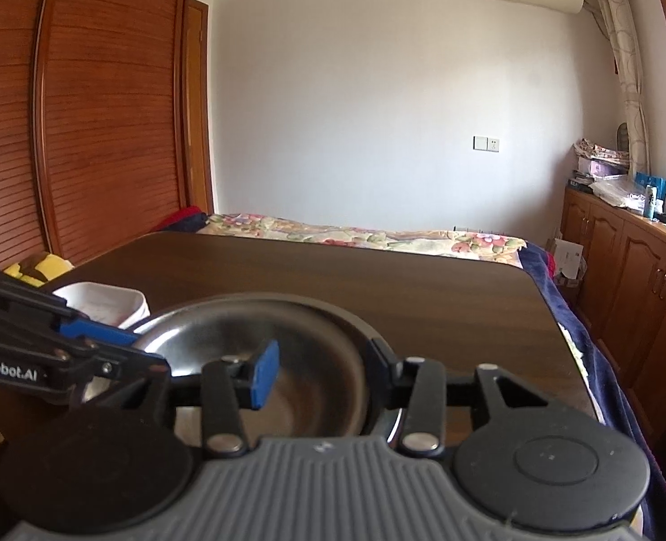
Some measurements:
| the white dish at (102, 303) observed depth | 29.6 centimetres |
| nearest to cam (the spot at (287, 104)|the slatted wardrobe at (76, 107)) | The slatted wardrobe at (76, 107) |
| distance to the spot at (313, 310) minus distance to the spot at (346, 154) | -193.4 centimetres |
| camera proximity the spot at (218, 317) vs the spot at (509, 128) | The spot at (218, 317) |
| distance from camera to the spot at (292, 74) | 198.9 centimetres |
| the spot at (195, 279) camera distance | 40.2 centimetres |
